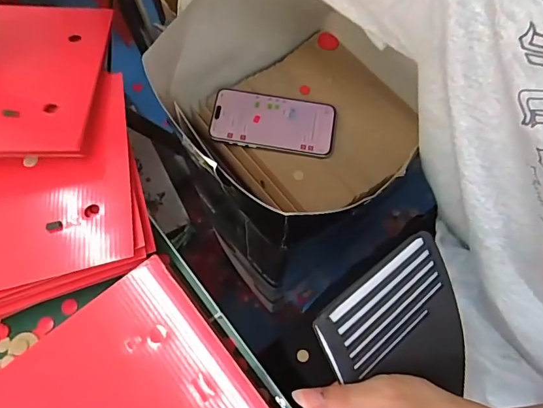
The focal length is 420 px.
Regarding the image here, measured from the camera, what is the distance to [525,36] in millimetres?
217

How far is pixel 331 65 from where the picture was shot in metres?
0.575

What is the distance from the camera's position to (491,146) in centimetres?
29.4

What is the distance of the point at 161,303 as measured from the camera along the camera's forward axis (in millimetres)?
363

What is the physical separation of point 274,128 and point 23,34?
304 millimetres

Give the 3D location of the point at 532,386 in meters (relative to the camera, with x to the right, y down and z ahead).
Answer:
(0.273, 0.191, 0.436)

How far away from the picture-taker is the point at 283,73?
0.572 metres

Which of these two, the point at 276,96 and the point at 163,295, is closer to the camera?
the point at 163,295

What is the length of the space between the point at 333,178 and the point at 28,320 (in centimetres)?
36.2

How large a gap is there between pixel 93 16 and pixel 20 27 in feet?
0.260

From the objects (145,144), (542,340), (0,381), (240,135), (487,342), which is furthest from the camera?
(145,144)

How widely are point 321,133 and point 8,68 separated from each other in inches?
14.31

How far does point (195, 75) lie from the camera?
0.528 m

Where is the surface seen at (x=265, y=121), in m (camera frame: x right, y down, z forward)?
(-0.008, -0.106, 0.536)

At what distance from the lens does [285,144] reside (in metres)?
0.526

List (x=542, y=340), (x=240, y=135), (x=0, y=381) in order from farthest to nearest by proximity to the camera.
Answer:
(x=240, y=135), (x=542, y=340), (x=0, y=381)

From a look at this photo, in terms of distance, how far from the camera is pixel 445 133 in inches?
13.58

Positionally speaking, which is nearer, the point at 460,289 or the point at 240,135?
the point at 460,289

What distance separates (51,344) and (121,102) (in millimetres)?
250

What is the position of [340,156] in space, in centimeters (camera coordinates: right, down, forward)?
(8.9, -6.1, 54.0)

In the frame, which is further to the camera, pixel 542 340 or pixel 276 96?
pixel 276 96

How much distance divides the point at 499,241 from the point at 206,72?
39.1 centimetres

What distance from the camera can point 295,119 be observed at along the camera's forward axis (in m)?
0.538
